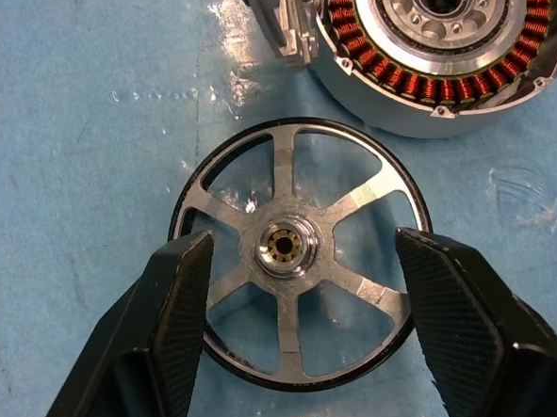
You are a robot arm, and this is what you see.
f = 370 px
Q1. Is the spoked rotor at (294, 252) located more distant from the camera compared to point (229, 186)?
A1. Nope

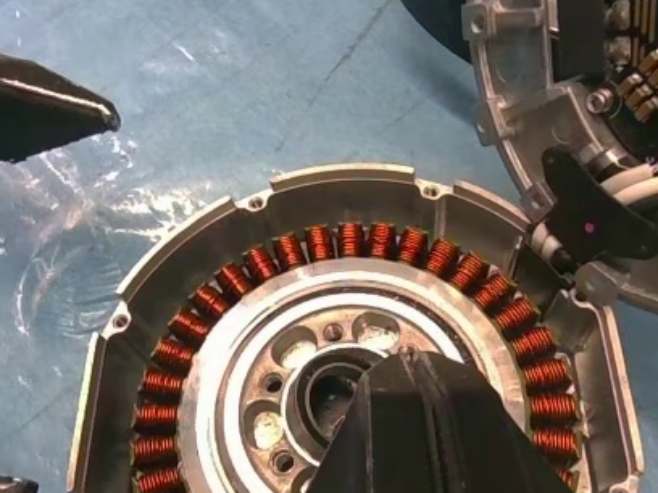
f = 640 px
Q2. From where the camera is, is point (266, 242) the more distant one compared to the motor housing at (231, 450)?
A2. Yep

